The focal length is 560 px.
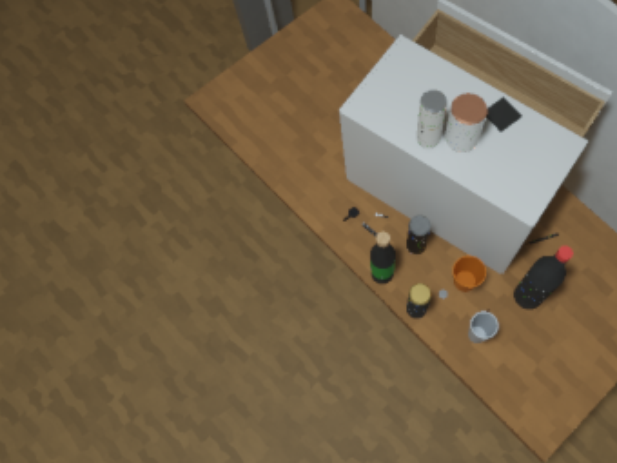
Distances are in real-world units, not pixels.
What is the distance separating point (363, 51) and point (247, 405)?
4.051 feet

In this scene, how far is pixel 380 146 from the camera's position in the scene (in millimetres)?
1276

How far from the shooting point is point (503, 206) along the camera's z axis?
1.143m

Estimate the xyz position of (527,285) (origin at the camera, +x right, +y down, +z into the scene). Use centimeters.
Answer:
(51.0, 12.3, 124.6)

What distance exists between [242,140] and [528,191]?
32.19 inches

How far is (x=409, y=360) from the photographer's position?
1975mm

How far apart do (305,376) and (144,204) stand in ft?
3.105

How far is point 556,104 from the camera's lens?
136.0cm

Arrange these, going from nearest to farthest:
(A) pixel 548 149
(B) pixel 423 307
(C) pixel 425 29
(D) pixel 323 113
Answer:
(A) pixel 548 149 → (B) pixel 423 307 → (C) pixel 425 29 → (D) pixel 323 113

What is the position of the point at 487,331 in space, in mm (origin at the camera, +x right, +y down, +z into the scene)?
(437, 242, 1313)

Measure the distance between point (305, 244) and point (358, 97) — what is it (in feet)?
3.252

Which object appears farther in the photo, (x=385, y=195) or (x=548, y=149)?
(x=385, y=195)

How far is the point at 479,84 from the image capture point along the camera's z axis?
49.88 inches

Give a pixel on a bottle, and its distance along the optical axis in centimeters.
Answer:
[541, 278], 117.2 centimeters

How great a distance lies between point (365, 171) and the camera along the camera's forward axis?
143.2cm

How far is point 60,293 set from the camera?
2.239 metres

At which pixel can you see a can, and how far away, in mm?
(465, 122), 1107 mm

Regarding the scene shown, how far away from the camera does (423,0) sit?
1745mm

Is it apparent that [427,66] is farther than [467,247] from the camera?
No
